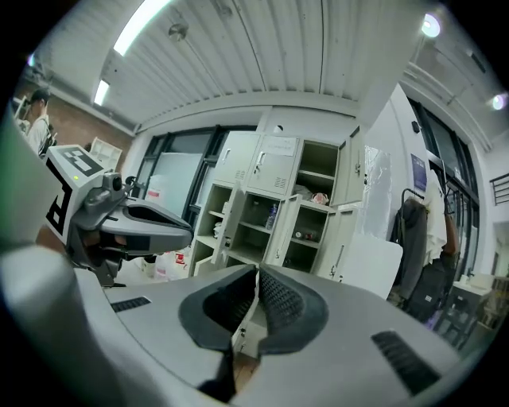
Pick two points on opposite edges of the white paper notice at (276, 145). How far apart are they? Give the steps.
Real size ≈ 20.6 cm
Endpoints: (266, 144), (295, 147)
Size in pixels = sqrt((295 - 266)^2 + (147 - 144)^2) = 29 px
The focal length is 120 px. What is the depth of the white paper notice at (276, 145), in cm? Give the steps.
Distance = focal length * real size / size in pixels = 120 * 20.6 / 29 = 85.2 cm
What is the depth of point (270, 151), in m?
0.825
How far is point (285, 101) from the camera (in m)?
1.313
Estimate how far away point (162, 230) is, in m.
0.114
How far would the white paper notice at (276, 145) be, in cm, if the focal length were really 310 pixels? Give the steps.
Distance = focal length * real size / size in pixels = 310 * 20.6 / 29 = 220.2 cm
